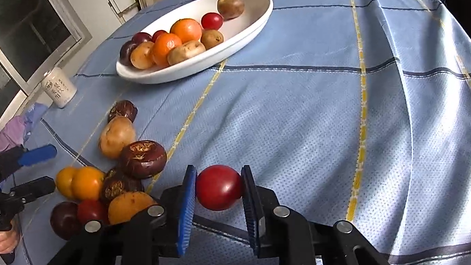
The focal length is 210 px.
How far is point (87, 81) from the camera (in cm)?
42.7
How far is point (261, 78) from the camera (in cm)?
21.0
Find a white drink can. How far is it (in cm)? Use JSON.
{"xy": [58, 87], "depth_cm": 36.5}
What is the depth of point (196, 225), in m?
0.135
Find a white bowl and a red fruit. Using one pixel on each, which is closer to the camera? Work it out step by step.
White bowl: at (252, 29), depth ~ 21.3 cm
Red fruit: at (218, 186), depth ~ 11.1 cm
Depths: 11.1 < 21.3
Answer: red fruit
